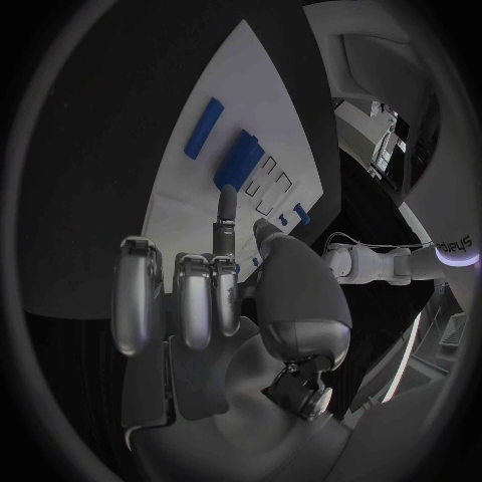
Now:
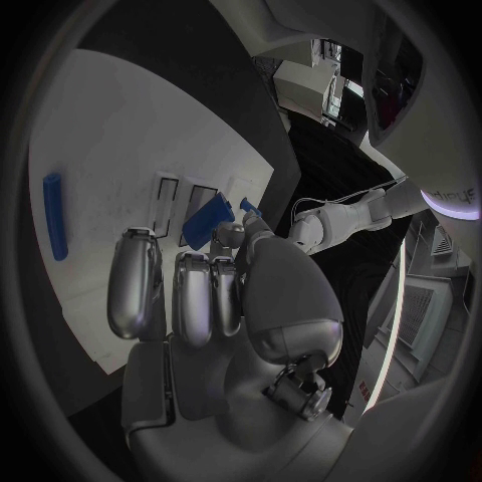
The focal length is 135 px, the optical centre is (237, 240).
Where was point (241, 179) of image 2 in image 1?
[302, 186]
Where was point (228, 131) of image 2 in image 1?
[307, 147]
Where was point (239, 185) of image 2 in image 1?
[300, 191]
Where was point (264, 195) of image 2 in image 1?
[310, 210]
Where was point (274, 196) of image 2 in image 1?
[316, 216]
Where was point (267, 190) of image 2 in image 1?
[314, 207]
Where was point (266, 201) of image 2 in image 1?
[310, 217]
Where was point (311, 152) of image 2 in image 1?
[353, 195]
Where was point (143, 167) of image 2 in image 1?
[260, 139]
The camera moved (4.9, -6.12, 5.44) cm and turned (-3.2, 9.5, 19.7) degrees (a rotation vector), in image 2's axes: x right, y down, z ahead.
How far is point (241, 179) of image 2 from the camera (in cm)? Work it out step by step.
In image 1: (302, 186)
Lens distortion: too large to triangulate
Depth ≈ 22.4 cm
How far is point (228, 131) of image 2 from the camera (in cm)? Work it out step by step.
In image 1: (307, 147)
Lens distortion: too large to triangulate
Depth ≈ 15.2 cm
